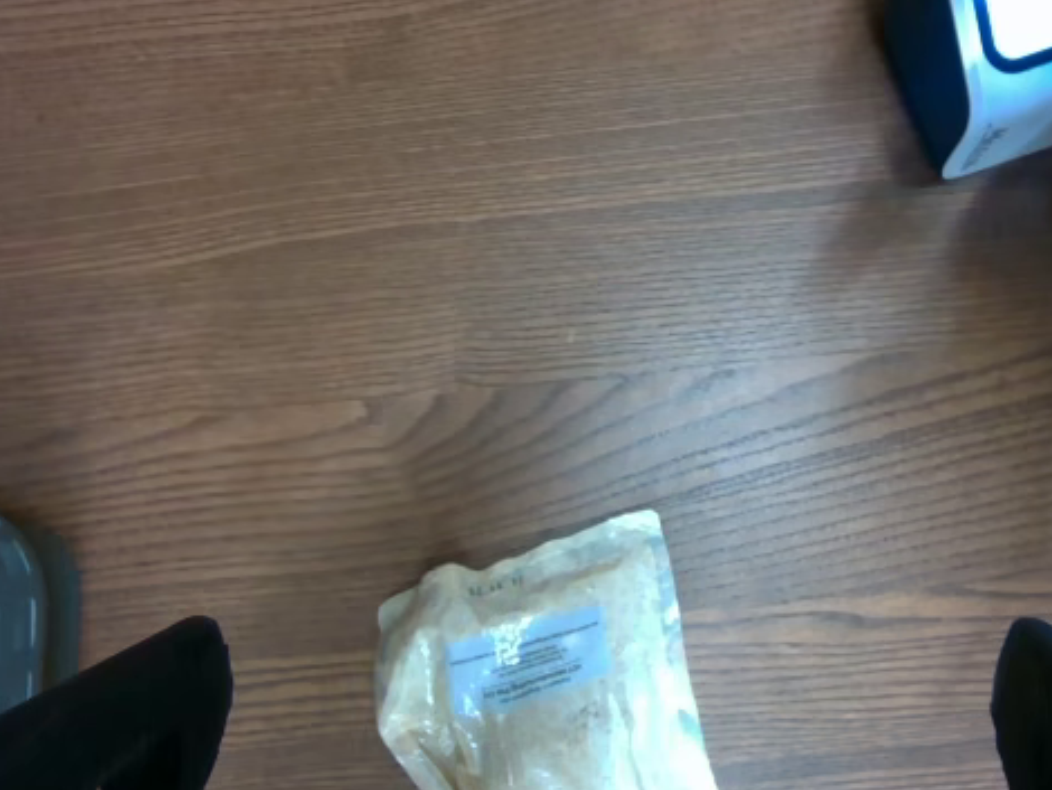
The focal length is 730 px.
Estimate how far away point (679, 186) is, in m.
0.382
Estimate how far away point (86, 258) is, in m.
0.375
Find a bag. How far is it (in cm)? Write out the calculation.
Position in the image: (536, 688)
Endpoints: (379, 719), (684, 655)
Apparent span = sqrt((684 - 379)^2 + (719 - 655)^2) = 312 px
Real span: about 14.1 cm
Depth = focal length * real span / apparent span = 730 * 14.1 / 312 = 33.0 cm
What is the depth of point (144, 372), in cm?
36.7
